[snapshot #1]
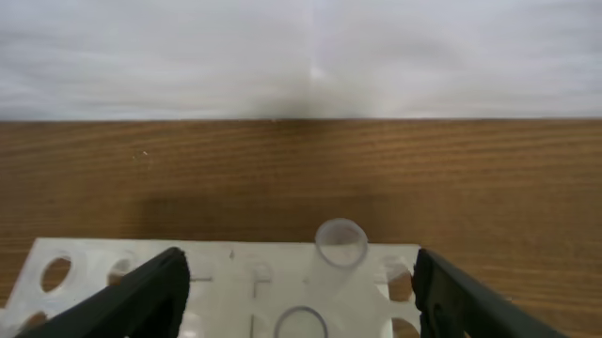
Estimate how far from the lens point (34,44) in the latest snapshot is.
Approximately 226 millimeters.
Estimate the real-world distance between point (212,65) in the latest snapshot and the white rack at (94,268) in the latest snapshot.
Approximately 166 millimeters.
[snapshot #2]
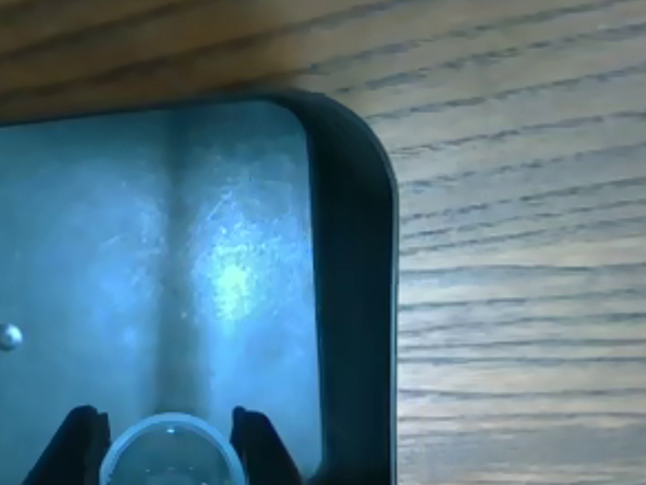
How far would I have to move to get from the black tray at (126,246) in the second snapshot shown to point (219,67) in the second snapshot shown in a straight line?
Approximately 49 millimeters.
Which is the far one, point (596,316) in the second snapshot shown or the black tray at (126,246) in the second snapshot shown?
Point (596,316) in the second snapshot shown.
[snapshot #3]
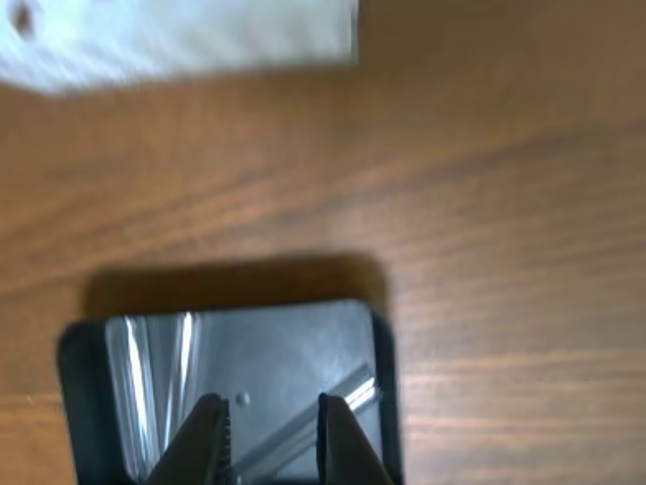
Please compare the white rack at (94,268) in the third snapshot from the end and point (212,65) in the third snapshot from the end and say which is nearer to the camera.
The white rack at (94,268) in the third snapshot from the end.
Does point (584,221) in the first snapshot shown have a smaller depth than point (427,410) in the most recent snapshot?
Yes.
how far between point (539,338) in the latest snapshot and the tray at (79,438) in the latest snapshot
Approximately 265 millimeters.
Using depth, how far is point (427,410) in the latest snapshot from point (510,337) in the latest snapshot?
Approximately 63 millimeters.
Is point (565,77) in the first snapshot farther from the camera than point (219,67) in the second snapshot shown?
Yes.
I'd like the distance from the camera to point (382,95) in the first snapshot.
Approximately 267 millimeters.
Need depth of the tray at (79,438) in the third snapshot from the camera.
Approximately 290 millimeters.
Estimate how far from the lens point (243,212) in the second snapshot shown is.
Approximately 173 millimeters.
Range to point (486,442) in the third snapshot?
Approximately 318 millimeters.
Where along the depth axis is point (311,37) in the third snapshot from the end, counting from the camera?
Approximately 221 millimeters.
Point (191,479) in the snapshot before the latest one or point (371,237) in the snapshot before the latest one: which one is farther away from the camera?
Point (371,237) in the snapshot before the latest one.
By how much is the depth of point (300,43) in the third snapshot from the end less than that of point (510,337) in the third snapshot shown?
86 millimeters.
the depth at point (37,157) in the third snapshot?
Approximately 317 millimeters.
